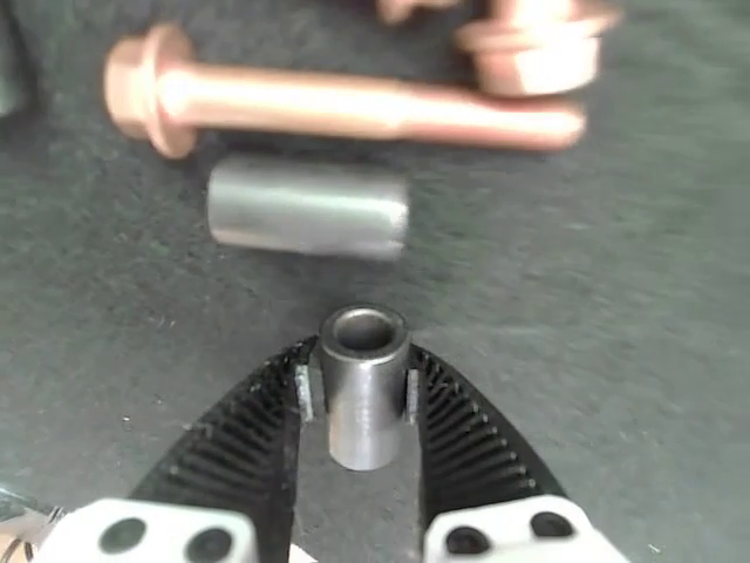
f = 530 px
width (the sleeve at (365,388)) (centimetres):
2.1
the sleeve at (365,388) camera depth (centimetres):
11.6
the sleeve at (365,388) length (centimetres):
4.0
